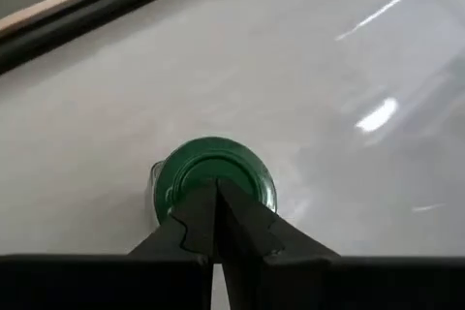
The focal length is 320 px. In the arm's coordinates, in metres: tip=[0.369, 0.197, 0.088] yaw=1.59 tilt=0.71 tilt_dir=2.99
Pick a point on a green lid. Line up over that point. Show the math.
Green lid: pixel (212, 158)
Where the gripper would land: (182, 221)
Offset right in the picture ≈ -0.003 m
Offset up in the picture ≈ 0.012 m
Picture right, in the arm's axes = (cos(yaw), sin(yaw)) = (cos(1.59), sin(1.59)) = (-0.019, 1.000)
Picture up, in the arm's axes = (-sin(yaw), cos(yaw)) = (-1.000, -0.019)
Move = offset right * picture right + offset up * picture up = -0.003 * (-0.019, 1.000) + 0.012 * (-1.000, -0.019) = (-0.012, -0.003) m
Target = tip + move = (0.369, 0.197) + (-0.012, -0.003) = (0.357, 0.194) m
Length of the move = sqrt((-0.012)^2 + (-0.003)^2) = 0.012 m
Lined up before the move (within 0.02 m)? 0.012 < 0.02, so yes
